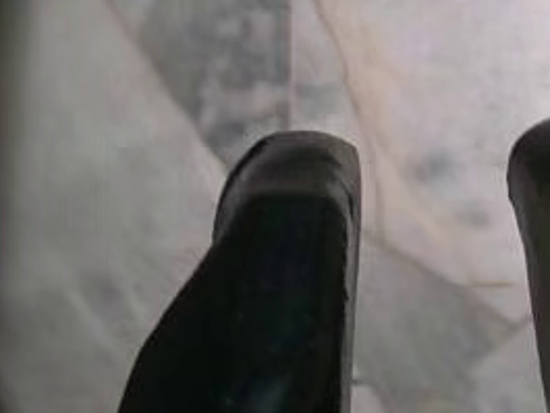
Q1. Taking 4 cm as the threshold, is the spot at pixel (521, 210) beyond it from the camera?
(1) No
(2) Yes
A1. (2)

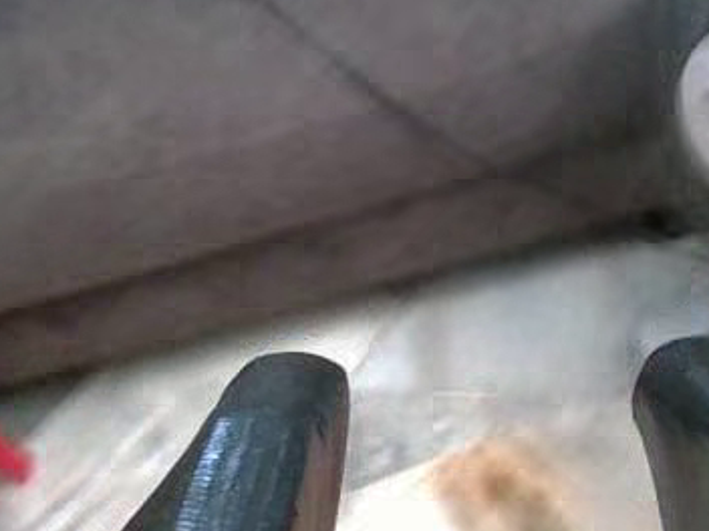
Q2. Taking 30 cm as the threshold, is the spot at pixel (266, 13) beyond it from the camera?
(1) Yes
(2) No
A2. (1)

